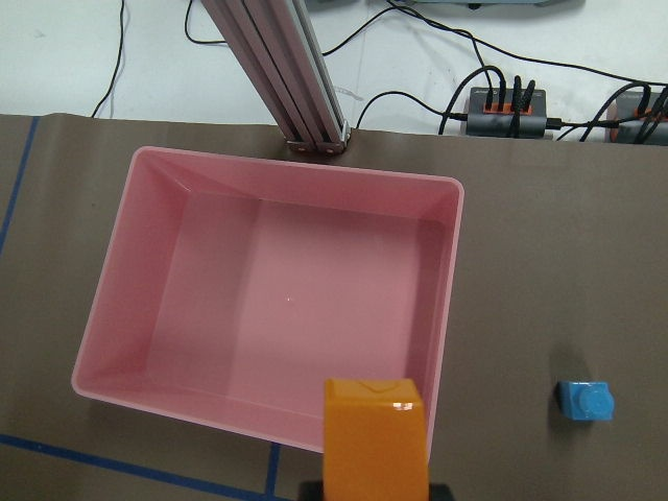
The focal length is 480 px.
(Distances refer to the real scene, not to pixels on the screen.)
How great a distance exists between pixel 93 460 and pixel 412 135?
497mm

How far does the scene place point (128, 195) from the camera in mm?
473

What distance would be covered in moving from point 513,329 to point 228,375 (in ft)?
0.970

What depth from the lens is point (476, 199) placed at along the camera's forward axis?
0.508 metres

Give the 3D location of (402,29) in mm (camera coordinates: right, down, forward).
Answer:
(97, -316, 695)

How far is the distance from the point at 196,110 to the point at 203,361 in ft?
1.304

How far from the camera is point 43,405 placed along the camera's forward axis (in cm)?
54.5

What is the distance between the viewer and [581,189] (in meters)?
0.491

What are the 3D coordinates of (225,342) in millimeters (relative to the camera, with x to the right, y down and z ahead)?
(-118, 101, 520)

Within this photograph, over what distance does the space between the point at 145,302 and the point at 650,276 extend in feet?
1.672

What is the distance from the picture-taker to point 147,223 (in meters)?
0.506

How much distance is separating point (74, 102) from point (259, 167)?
1.614ft

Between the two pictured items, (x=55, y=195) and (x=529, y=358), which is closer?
(x=529, y=358)

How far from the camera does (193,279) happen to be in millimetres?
544

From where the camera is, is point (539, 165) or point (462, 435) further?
point (539, 165)

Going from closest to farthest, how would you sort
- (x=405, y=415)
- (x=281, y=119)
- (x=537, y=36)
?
(x=405, y=415) < (x=281, y=119) < (x=537, y=36)

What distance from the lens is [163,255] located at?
53.8 centimetres

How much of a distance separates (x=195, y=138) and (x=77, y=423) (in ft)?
1.156

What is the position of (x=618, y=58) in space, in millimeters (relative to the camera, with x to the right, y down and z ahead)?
(369, -248, 627)

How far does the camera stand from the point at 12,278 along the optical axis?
591 mm

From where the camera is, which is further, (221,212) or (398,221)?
(221,212)

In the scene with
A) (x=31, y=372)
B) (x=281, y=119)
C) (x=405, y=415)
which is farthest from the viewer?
(x=31, y=372)

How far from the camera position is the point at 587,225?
0.482 m
